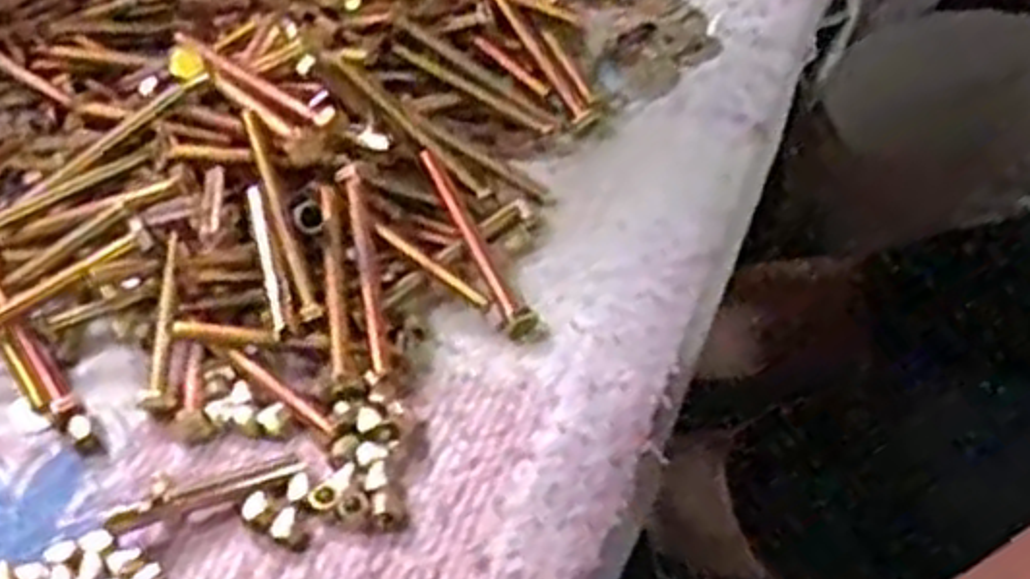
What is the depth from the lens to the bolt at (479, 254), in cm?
55.2
